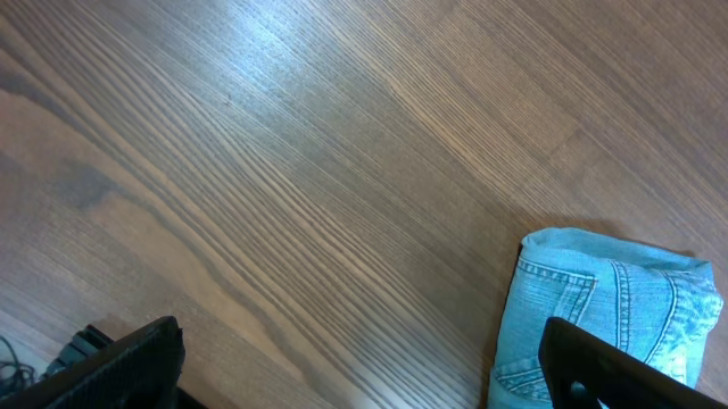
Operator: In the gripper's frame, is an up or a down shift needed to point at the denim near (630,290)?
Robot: For pointing at the denim near (630,290), the required vertical shift in the gripper's own frame is down.
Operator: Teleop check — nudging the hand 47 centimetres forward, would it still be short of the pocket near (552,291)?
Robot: no
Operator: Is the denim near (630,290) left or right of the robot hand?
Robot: right
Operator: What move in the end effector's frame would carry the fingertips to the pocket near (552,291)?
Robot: Go 16.7 centimetres right, 14.0 centimetres down and 18.9 centimetres forward.
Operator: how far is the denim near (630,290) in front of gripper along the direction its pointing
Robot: Still 18.2 centimetres.
